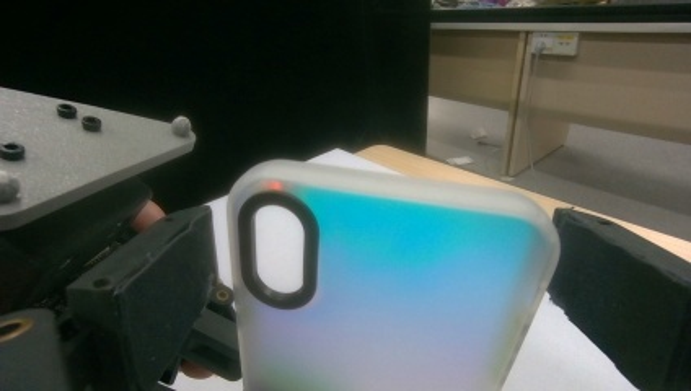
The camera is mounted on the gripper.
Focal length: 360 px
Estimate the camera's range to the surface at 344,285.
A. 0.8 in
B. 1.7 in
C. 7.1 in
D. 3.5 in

D

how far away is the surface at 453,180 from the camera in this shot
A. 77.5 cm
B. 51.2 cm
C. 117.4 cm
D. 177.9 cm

B

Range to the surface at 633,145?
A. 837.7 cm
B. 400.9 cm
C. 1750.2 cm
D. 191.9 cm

D

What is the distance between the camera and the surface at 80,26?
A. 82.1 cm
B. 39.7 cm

A

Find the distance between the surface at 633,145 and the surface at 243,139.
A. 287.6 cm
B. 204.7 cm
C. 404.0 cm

B

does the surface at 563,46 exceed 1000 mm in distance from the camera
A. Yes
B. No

A

